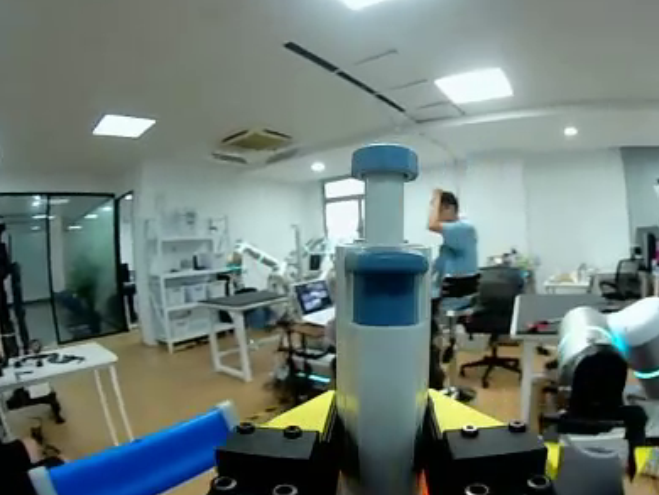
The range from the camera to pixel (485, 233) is 4924 mm.
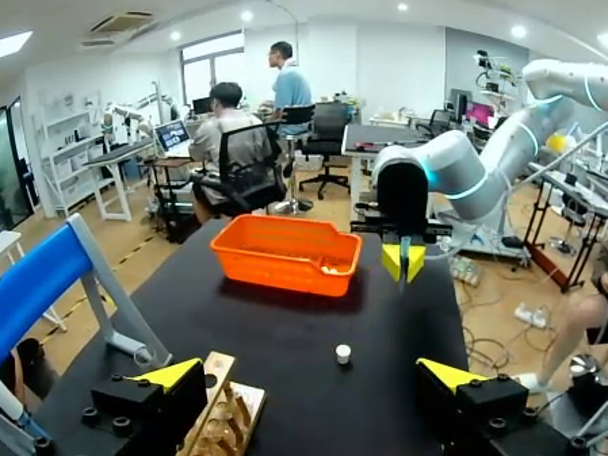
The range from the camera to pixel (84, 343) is 1279 mm.
